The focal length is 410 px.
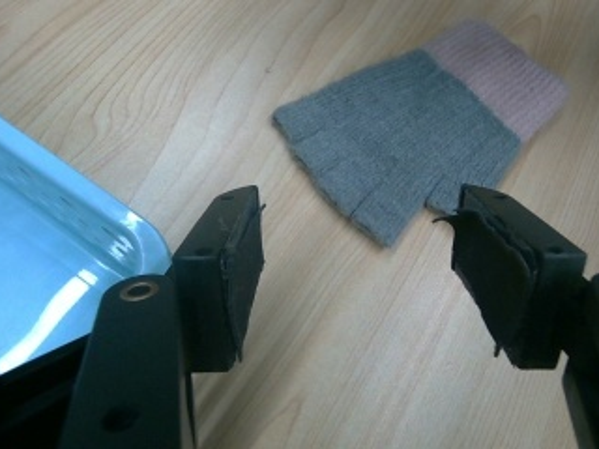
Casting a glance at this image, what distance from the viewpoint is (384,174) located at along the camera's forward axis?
20.7cm

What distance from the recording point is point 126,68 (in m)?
0.222

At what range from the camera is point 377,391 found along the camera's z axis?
0.577 ft

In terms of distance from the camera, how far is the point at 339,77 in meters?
0.236

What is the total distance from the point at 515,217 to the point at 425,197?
0.124 m

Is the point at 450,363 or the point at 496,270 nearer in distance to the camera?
the point at 496,270

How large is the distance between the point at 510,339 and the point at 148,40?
0.233 metres

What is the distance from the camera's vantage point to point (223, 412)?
0.548ft

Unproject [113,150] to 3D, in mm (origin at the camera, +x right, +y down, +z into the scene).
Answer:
(-90, -36, 204)

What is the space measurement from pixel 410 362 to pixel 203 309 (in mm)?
132

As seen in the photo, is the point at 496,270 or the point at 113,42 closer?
the point at 496,270

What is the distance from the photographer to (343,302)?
7.43 inches

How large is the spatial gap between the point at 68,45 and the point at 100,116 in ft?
0.159

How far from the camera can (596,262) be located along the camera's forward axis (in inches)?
8.34

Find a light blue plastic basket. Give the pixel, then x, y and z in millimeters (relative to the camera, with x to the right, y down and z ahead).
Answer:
(124, 225), at (-44, 0, 106)

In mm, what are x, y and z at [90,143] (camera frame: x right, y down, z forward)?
(-100, -39, 204)

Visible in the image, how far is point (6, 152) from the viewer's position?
0.111 m

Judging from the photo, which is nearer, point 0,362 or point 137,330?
point 137,330
